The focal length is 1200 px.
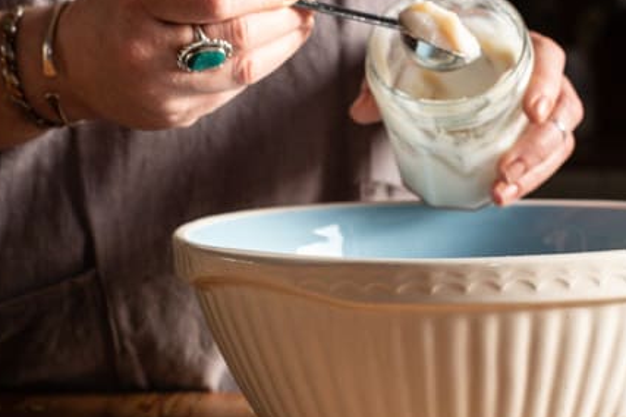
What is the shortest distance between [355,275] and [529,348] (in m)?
0.08

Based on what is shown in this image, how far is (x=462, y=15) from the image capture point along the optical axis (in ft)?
2.41

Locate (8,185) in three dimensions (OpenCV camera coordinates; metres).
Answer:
(-0.20, -0.02, 0.80)

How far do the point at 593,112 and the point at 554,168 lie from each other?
1.99 meters

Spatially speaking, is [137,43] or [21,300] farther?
[21,300]

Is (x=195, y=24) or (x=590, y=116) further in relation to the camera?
(x=590, y=116)

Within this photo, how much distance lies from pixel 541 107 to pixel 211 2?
240 millimetres

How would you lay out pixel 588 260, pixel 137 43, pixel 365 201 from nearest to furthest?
pixel 588 260 < pixel 137 43 < pixel 365 201

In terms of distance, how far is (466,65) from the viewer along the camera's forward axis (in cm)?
71

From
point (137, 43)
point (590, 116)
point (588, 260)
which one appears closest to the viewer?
point (588, 260)

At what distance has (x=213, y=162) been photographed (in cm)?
82

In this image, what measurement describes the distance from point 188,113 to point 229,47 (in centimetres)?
7

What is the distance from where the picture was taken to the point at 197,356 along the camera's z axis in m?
0.82

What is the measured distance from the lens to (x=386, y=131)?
2.67ft

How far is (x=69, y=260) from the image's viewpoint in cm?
81

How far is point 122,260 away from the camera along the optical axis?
0.81 m

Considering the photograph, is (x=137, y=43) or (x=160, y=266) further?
(x=160, y=266)

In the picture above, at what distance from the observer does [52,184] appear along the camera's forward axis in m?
0.80

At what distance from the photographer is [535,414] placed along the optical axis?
0.54 metres

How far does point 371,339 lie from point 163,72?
18 centimetres

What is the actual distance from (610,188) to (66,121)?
1.60 meters

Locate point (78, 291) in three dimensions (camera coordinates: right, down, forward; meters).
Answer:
(-0.16, 0.06, 0.81)

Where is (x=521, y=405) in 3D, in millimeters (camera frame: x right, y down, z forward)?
(92, 87, 532)
